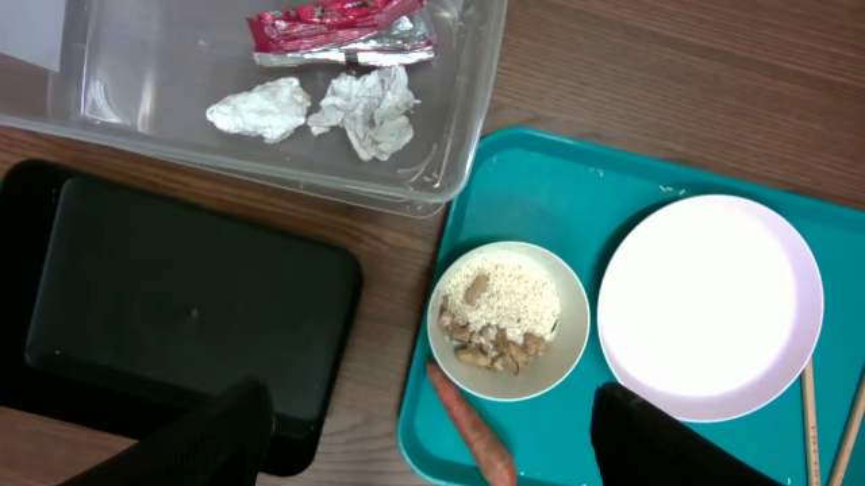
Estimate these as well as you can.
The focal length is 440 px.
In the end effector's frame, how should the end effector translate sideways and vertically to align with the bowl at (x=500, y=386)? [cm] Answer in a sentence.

The in-plane displacement from the gripper axis to the bowl at (x=500, y=386) amounts to 5.2 cm to the right and 17.5 cm down.

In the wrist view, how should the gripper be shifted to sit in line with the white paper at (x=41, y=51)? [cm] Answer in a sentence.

Getting the TCP in line with the white paper at (x=41, y=51) takes 27.7 cm to the left and 5.9 cm up.

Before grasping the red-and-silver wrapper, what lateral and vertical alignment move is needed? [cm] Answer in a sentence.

Lining up the fingers on the red-and-silver wrapper means moving them 4.6 cm to the left and 7.0 cm up.

